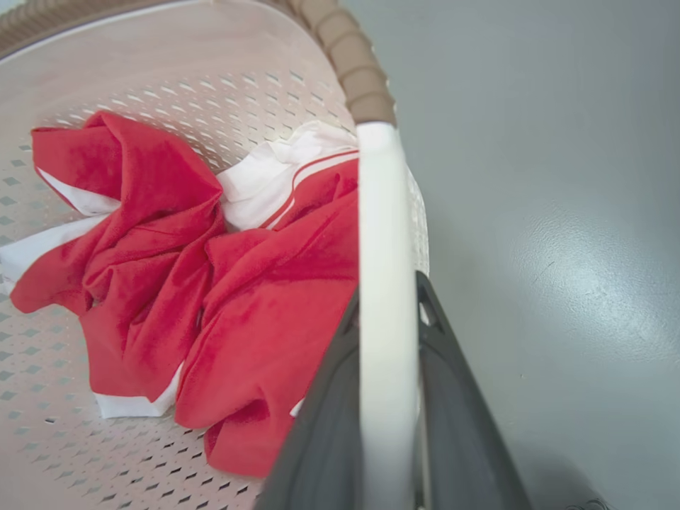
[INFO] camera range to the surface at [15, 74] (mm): 164
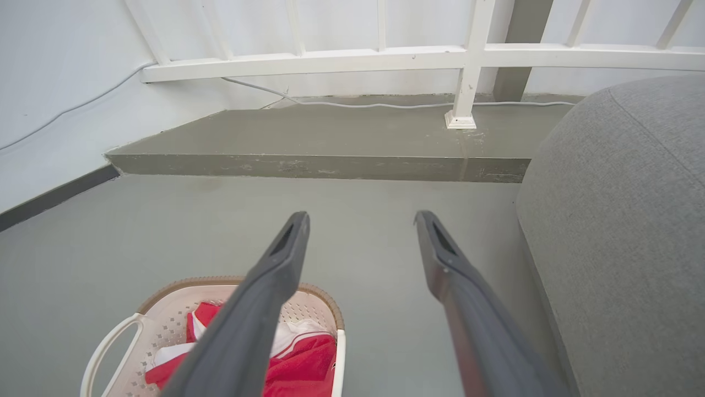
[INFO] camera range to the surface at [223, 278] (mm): 384
